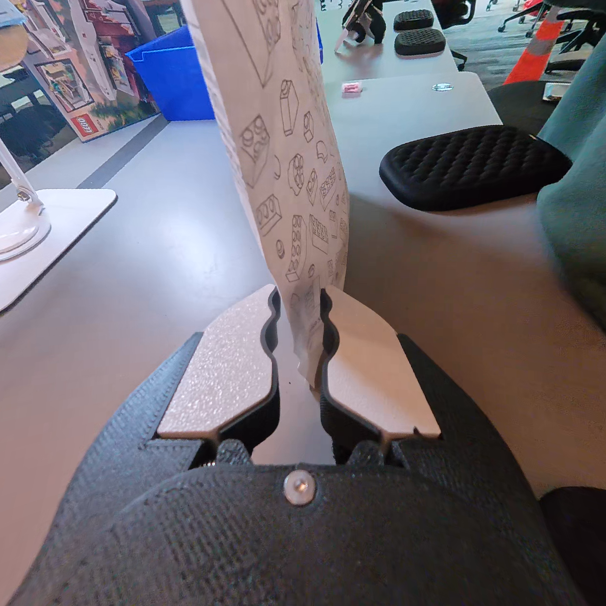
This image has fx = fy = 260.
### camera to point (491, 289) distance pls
21.7 centimetres

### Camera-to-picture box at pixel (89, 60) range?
46.0 centimetres

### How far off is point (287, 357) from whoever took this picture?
20.1 centimetres

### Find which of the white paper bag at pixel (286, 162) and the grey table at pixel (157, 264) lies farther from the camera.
the grey table

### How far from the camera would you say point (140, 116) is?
54.5 centimetres

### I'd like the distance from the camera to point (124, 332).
23.1 centimetres

